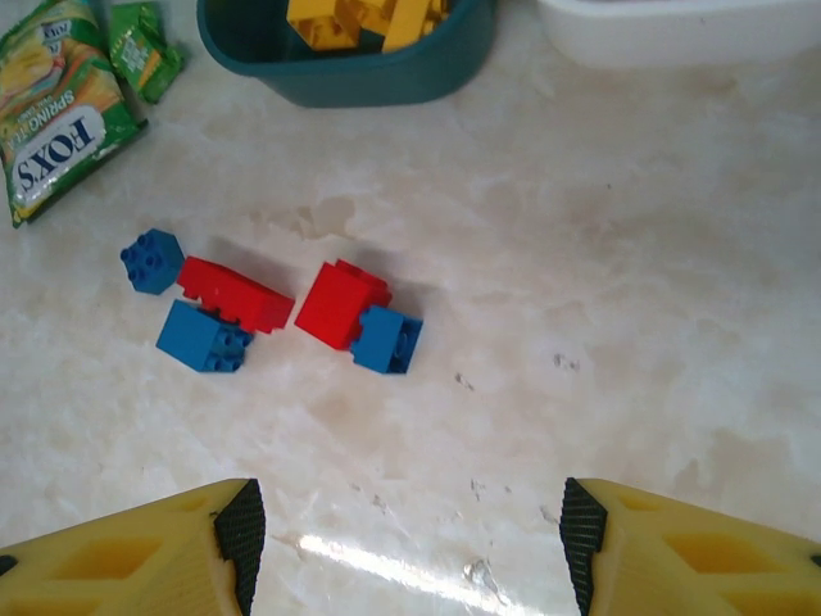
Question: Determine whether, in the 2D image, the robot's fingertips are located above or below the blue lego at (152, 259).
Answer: below

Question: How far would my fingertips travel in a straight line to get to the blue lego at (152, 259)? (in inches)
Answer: 11.6 in

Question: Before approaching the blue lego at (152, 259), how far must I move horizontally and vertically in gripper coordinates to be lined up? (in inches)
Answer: 6.6 in left / 1.5 in down

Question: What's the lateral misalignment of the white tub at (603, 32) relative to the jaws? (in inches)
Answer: 3.3 in right

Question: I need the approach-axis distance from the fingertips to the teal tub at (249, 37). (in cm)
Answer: 27.5 cm

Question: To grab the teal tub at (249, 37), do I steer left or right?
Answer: left

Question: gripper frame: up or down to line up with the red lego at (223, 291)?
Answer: down

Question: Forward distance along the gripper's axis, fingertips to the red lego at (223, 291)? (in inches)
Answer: 7.8 in

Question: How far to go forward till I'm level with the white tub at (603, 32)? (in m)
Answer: 0.181 m

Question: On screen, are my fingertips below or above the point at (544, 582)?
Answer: above

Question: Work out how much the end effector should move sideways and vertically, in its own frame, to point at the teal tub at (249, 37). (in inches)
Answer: 3.8 in left / 3.6 in up

